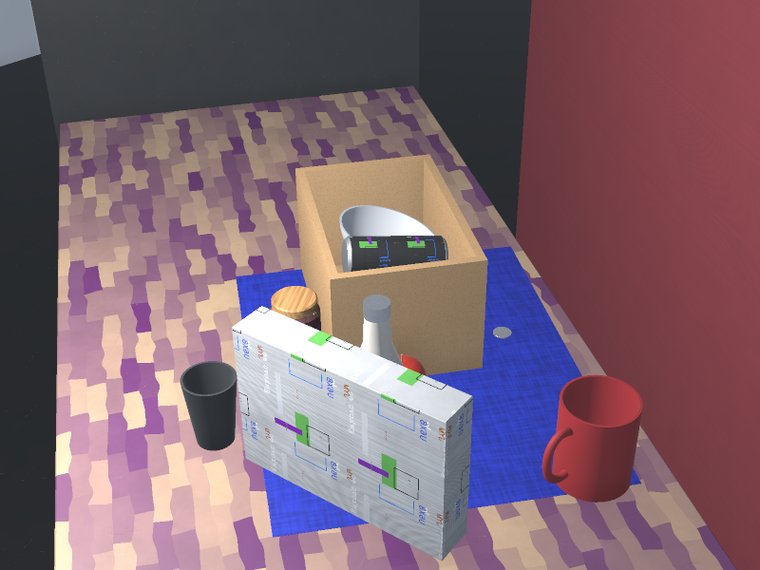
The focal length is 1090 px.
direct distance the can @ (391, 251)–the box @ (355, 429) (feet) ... 1.1
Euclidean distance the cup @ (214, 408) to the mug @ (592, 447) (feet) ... 1.4
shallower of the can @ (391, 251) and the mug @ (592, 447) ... mug
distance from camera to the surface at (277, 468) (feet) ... 4.2
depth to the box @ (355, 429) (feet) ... 3.8
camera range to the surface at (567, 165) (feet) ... 7.1
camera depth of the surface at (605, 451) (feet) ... 3.9
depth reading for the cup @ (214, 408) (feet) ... 4.2
